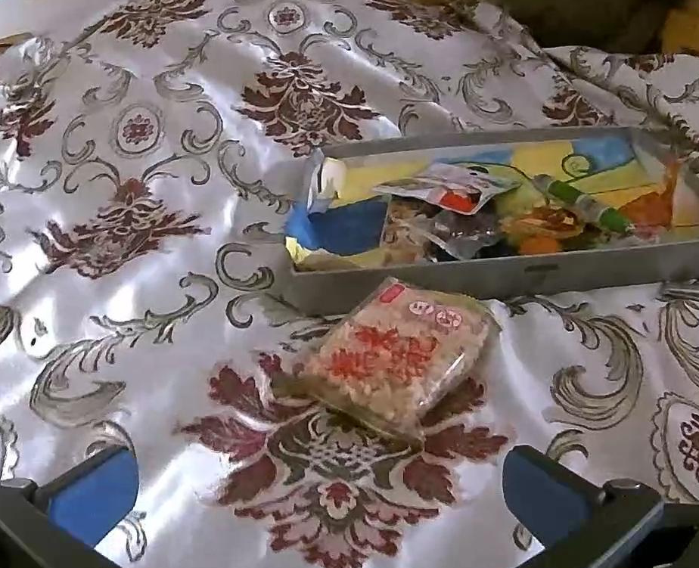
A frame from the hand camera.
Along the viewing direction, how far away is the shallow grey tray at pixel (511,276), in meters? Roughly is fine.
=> Around 0.37 m.
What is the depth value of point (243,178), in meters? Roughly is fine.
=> Around 0.58 m.
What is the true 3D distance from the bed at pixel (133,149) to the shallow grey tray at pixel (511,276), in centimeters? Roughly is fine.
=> Around 42 cm.
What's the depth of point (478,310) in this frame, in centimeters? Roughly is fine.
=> Around 34 cm.
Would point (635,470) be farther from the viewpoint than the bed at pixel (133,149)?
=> No.
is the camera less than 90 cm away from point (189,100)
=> Yes.
